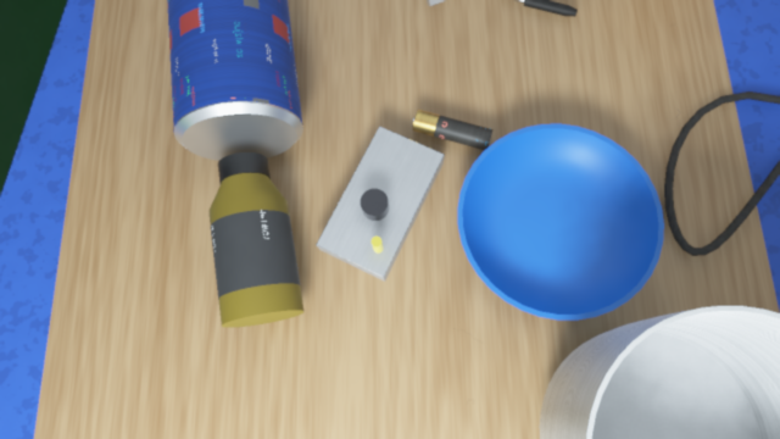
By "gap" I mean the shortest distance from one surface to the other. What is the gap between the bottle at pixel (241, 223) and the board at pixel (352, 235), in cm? 1.3
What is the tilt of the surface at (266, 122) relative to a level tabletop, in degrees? 90
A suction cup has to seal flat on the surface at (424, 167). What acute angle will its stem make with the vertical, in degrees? 0
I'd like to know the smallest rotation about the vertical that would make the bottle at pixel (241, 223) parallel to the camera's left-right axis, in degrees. 79
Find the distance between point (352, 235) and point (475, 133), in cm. 10.1
